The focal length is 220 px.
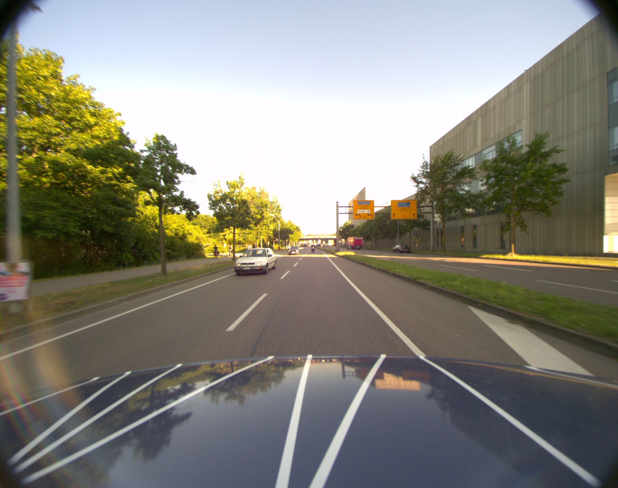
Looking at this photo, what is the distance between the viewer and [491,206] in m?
21.9

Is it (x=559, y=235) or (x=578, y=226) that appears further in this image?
(x=559, y=235)

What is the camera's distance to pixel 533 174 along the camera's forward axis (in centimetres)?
1806

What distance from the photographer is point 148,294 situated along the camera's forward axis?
731 cm

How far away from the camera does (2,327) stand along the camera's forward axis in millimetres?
4587

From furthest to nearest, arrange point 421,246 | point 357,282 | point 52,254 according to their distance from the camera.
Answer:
point 421,246
point 52,254
point 357,282

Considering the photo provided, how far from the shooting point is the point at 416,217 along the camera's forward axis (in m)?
33.2

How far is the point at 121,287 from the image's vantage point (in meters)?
8.72

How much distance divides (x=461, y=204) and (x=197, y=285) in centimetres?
2952

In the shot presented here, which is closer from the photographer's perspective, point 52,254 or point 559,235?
point 52,254

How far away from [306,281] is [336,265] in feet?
21.8

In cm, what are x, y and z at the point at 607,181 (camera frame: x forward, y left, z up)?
(1898, -2603, 566)

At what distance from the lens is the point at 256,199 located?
2772cm

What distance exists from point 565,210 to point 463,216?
9.50 metres

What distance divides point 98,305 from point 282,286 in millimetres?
5463

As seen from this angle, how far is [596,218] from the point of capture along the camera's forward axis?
19.5 m

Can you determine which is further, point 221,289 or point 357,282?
point 357,282

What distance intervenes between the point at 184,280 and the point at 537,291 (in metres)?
13.5

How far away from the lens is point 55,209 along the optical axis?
1043 centimetres

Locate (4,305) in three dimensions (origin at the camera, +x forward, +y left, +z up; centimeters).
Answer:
(486, 685, -133)

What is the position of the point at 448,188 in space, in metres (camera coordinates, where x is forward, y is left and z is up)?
(32.08, -20.38, 8.50)

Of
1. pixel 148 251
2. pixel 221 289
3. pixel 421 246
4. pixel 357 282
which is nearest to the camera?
pixel 221 289

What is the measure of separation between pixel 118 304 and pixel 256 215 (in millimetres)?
23397
